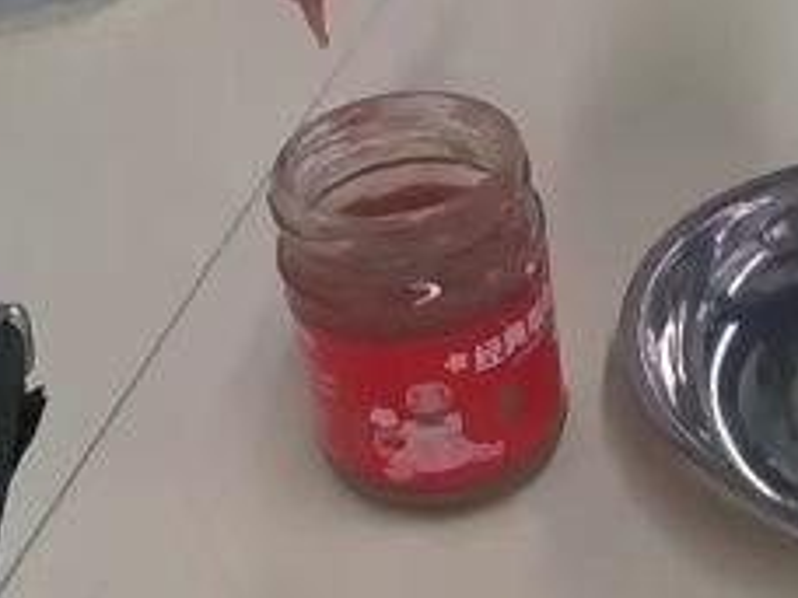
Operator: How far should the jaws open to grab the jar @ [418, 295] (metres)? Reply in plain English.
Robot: A grasp on the jar @ [418, 295] requires a jaw opening of about 0.051 metres.
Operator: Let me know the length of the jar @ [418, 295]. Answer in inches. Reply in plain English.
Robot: The object referred to as the jar @ [418, 295] is roughly 3.3 inches long.
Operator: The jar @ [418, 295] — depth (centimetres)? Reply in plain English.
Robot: In this image, the depth of the jar @ [418, 295] is roughly 25.9 centimetres.
